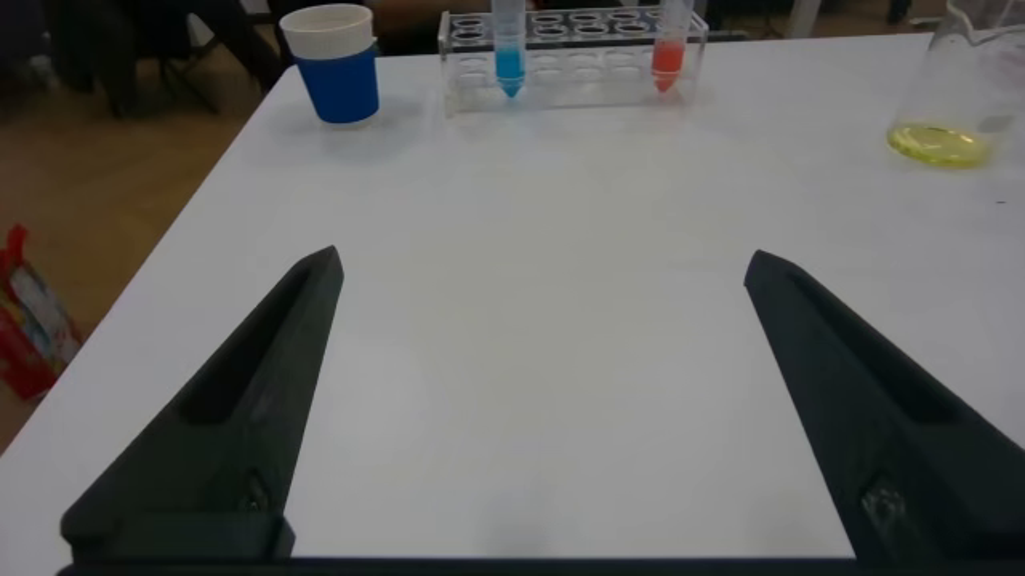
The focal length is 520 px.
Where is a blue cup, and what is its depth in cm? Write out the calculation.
Pixel: (329, 31)
Opposite edges: (297, 68), (374, 61)
Size in pixels = √((374 - 297)² + (68 - 61)²) = 77 px
Actual size ≈ 6.4 cm
Distance from the camera = focal length · actual size / size in pixels = 520 · 6.4 / 77 = 43.2 cm
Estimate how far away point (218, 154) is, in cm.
184.6
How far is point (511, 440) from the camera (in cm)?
24.2
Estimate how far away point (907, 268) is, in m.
0.321
